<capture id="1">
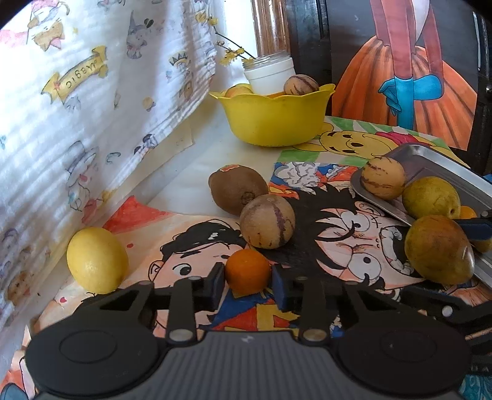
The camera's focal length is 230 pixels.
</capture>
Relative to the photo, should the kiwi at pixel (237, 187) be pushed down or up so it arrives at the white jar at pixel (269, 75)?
up
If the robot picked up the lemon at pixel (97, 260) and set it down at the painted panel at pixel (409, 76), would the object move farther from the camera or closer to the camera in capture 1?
farther
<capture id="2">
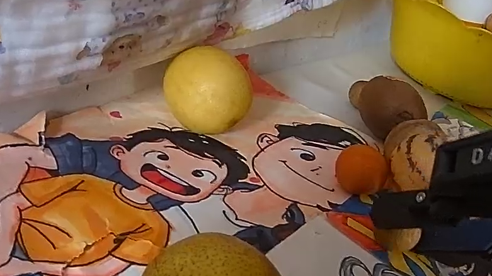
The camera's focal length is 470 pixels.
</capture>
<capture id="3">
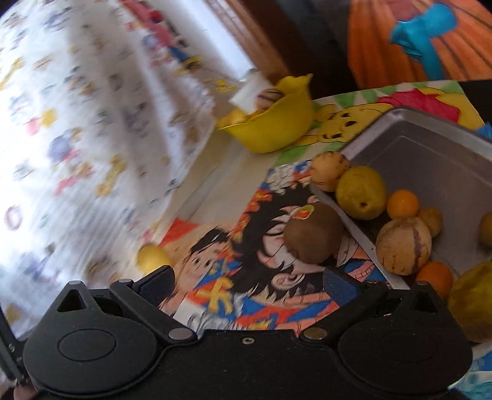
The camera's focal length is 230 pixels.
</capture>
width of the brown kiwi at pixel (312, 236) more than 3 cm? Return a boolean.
True
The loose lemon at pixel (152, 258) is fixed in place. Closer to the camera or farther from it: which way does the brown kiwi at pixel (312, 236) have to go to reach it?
farther
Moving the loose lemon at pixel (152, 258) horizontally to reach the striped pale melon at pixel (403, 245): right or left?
right
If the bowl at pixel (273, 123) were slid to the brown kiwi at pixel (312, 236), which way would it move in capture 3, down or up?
down
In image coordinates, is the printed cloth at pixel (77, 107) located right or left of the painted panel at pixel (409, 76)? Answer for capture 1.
left
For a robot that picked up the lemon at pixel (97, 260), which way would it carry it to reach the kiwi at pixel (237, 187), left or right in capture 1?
right
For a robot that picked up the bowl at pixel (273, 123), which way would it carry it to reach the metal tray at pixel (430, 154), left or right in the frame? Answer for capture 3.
right
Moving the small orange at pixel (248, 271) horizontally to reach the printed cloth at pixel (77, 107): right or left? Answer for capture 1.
left
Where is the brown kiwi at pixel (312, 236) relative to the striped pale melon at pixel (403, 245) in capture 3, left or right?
left
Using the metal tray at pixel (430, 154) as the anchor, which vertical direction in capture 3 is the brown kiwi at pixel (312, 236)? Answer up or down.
down
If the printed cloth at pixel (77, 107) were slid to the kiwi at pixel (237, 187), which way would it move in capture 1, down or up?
down
